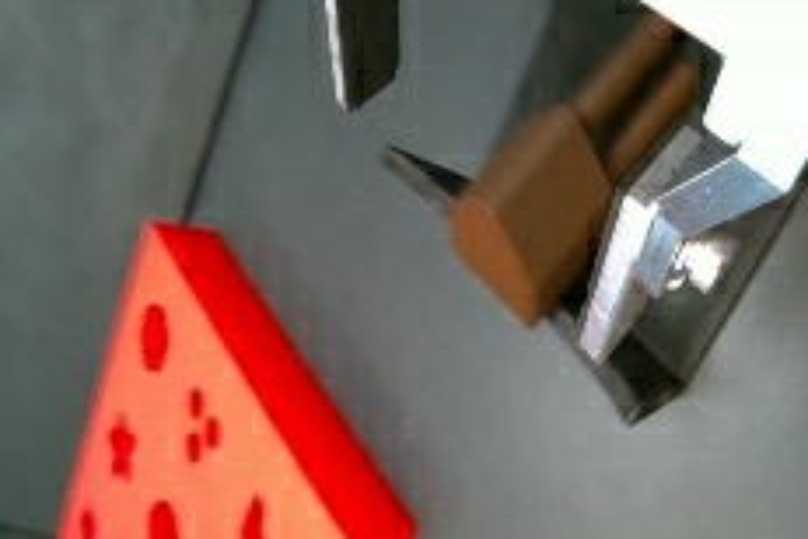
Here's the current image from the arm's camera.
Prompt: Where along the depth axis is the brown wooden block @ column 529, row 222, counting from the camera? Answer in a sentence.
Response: That's 6.8in.

